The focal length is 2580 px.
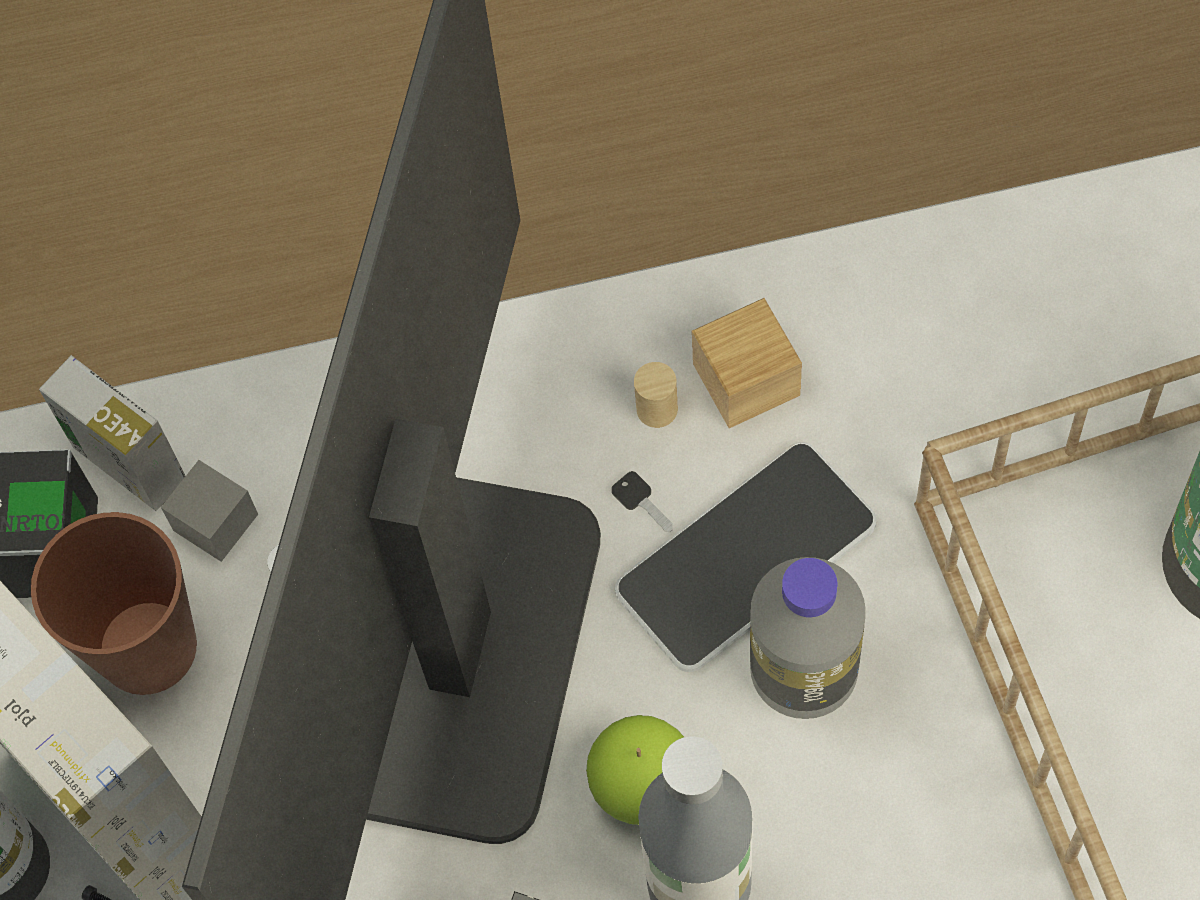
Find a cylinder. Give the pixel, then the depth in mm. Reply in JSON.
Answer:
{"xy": [656, 394], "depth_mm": 1568}

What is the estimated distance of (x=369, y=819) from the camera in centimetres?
150.7

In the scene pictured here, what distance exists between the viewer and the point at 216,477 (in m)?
1.56

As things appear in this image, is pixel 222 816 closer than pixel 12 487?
Yes

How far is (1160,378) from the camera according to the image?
59.17 inches

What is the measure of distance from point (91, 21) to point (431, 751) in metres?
1.52

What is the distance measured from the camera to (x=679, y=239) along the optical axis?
267.3 centimetres

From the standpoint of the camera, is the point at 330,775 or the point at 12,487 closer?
the point at 330,775

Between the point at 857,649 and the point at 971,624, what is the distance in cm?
10.4

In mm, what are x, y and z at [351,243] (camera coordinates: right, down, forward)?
(-259, -215, 2690)

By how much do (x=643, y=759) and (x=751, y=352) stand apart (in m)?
0.27

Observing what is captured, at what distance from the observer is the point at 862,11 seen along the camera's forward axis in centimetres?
277.3

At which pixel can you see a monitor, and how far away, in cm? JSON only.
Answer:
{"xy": [405, 543], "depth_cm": 130.8}

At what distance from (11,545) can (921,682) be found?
542 mm

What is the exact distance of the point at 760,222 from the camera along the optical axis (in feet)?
8.78

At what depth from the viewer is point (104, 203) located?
272.5cm

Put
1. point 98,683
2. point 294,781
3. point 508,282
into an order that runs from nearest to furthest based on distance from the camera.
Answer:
point 294,781 → point 98,683 → point 508,282

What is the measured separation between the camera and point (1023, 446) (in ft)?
5.20

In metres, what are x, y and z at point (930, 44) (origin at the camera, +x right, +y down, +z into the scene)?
(0.353, -0.433, 2.752)
